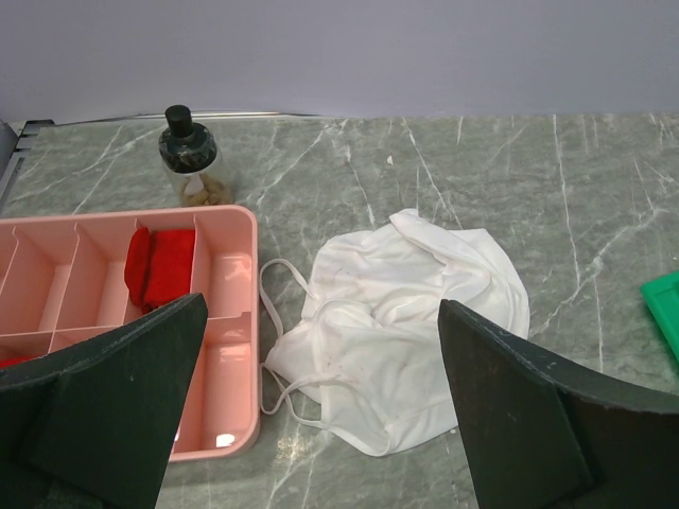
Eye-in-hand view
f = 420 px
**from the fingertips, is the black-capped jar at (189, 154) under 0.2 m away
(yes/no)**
no

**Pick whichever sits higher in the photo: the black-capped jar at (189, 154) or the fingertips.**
the black-capped jar at (189, 154)

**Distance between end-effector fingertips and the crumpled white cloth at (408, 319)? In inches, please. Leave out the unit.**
12

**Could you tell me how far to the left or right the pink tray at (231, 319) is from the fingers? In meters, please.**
0.09 left

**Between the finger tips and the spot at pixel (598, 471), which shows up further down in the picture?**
the spot at pixel (598, 471)

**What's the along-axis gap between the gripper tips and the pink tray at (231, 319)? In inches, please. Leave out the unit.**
5

